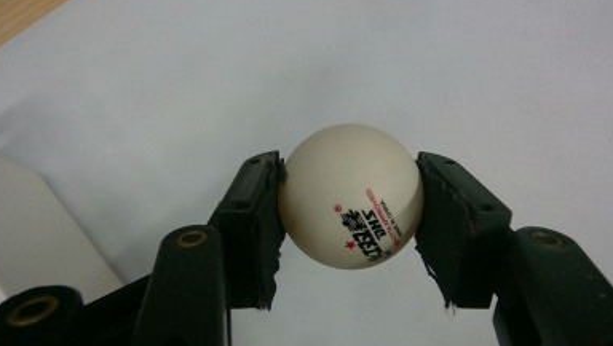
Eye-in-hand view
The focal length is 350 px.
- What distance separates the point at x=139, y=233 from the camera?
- Approximately 0.230 m
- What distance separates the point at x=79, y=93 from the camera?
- Approximately 0.254 m
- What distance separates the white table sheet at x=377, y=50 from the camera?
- Approximately 0.256 m
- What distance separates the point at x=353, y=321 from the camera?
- Approximately 0.215 m
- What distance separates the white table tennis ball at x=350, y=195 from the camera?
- Approximately 0.086 m
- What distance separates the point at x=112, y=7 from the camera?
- Approximately 0.270 m
